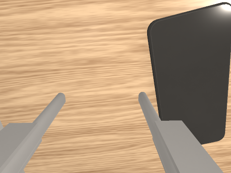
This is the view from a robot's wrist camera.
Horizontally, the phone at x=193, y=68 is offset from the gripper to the right.
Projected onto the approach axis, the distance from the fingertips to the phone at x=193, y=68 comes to 0.4 in.
